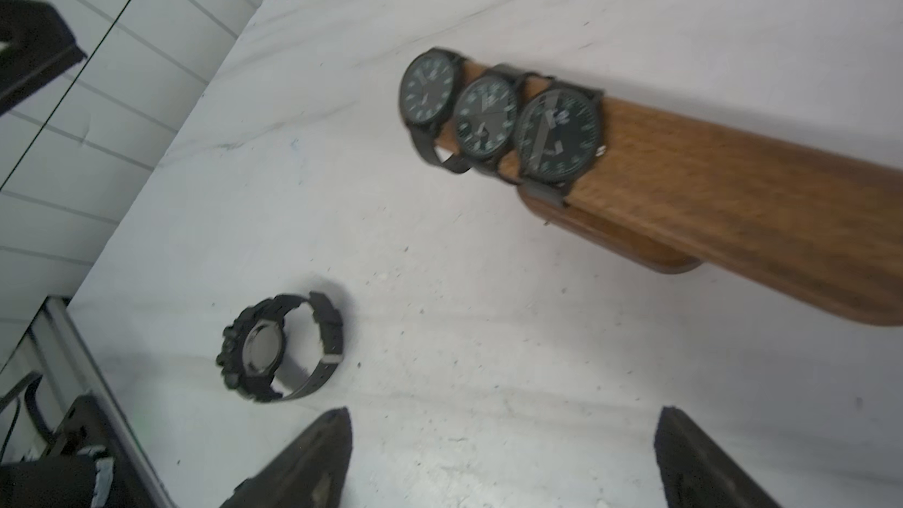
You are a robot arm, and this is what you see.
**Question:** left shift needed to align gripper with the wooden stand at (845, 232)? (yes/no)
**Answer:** no

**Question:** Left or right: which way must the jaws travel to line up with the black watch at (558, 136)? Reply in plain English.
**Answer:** For alignment with the black watch at (558, 136), the direction of travel is right.

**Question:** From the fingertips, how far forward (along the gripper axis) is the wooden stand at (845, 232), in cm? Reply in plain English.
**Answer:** The approach depth from the fingertips to the wooden stand at (845, 232) is about 2.8 cm.

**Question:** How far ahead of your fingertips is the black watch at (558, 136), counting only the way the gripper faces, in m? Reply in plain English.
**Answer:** The gripper's remaining advance to be level with the black watch at (558, 136) is 0.075 m.

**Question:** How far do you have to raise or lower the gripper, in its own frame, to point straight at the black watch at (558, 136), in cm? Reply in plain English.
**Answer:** The gripper's vertical error to the black watch at (558, 136), expressed in its own frame, is 5.2 cm up.

